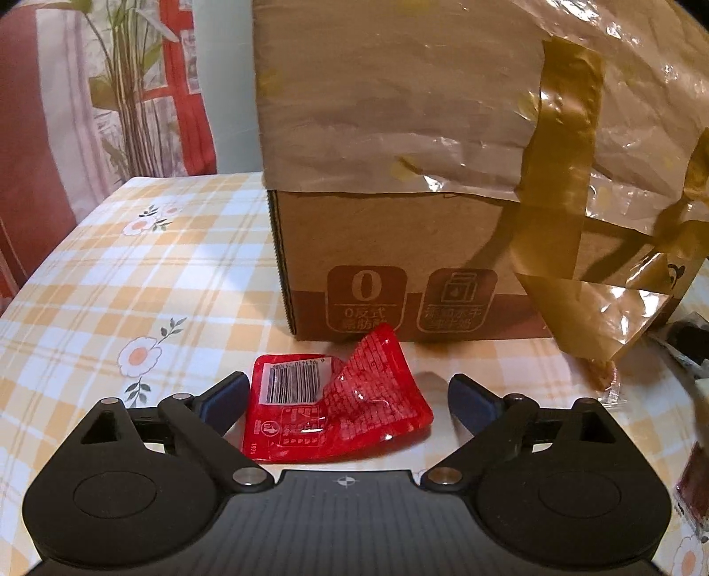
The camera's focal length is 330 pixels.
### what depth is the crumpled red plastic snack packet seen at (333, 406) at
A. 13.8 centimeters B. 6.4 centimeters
A

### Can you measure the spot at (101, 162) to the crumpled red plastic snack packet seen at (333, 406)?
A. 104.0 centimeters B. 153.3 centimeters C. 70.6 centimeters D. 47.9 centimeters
D

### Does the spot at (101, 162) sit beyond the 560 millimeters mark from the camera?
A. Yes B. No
B

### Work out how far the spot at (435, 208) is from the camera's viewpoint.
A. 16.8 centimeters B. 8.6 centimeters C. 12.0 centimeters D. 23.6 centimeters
C

